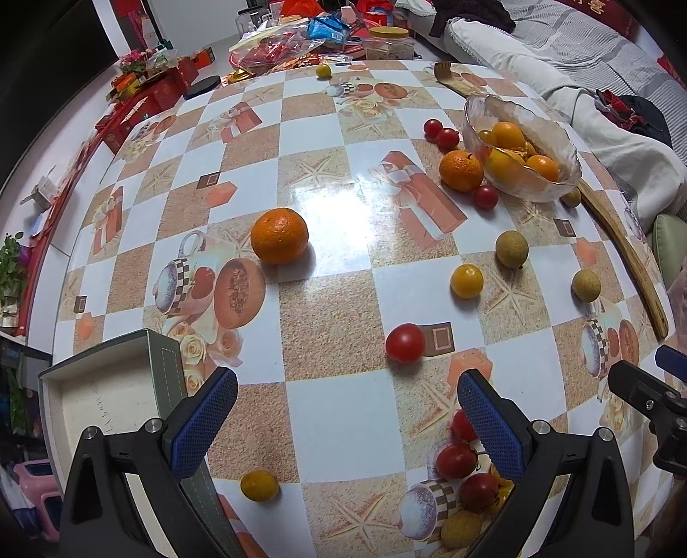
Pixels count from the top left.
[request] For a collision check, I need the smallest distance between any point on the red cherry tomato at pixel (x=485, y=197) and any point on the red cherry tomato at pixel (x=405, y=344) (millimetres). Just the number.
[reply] 115
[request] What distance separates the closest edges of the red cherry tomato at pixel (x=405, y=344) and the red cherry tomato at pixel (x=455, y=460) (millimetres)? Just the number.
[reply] 55
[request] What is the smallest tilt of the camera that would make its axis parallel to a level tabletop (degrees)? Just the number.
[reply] 66
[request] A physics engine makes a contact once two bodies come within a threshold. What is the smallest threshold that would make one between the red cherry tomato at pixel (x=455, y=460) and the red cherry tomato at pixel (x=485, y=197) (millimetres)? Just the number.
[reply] 169
